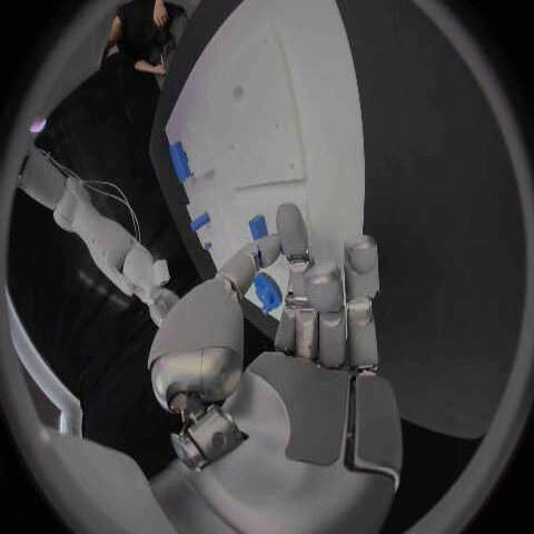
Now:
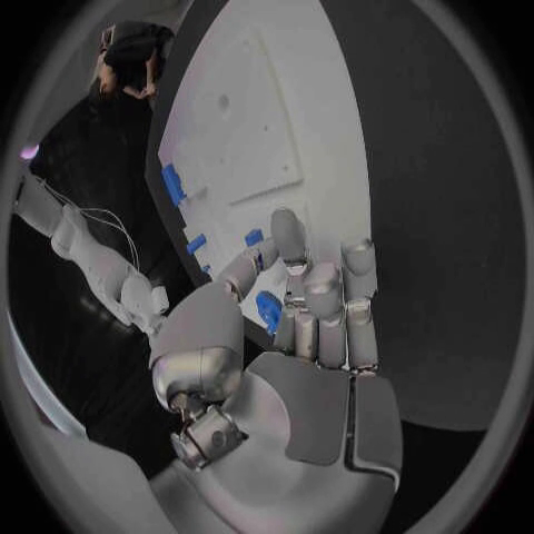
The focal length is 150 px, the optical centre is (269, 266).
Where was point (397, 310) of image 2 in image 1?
[383, 308]
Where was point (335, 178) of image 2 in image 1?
[336, 181]
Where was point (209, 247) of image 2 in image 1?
[212, 227]
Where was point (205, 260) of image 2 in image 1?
[206, 238]
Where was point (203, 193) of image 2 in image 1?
[210, 174]
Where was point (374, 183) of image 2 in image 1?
[371, 191]
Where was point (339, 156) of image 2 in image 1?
[342, 162]
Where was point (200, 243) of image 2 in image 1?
[203, 221]
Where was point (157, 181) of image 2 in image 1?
[162, 156]
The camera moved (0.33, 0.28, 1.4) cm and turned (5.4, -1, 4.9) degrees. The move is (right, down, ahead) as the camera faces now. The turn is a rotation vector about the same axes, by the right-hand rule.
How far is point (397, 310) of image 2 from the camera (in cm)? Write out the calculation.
In image 1: (383, 308)
Lens distortion: too large to triangulate
Estimated depth ≈ 11.0 cm
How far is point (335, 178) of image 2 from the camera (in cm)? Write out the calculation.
In image 1: (336, 181)
Lens distortion: too large to triangulate
Estimated depth ≈ 9.9 cm
